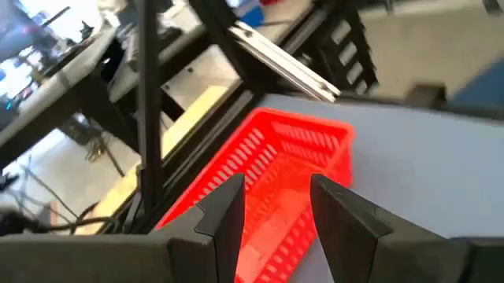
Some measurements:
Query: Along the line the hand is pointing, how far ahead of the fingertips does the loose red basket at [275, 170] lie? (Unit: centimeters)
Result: 15.1 centimeters.
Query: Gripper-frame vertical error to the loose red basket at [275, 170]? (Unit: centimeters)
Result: Down: 6.4 centimeters.
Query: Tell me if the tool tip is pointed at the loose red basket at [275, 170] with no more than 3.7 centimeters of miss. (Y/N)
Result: N
